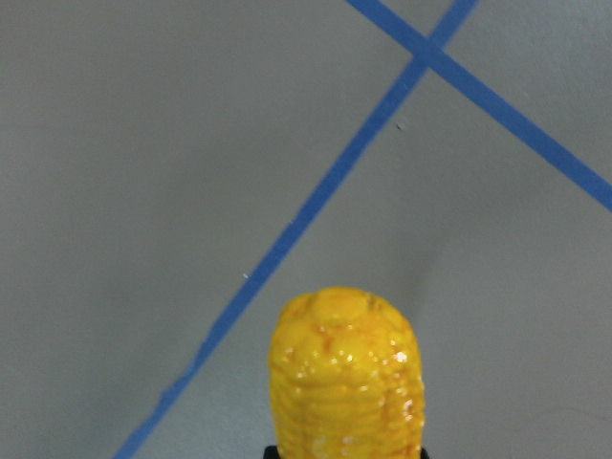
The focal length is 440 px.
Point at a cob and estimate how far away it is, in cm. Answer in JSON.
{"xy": [347, 399], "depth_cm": 16.5}
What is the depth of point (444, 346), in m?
0.25
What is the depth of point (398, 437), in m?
0.17
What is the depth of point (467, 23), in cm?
22.6
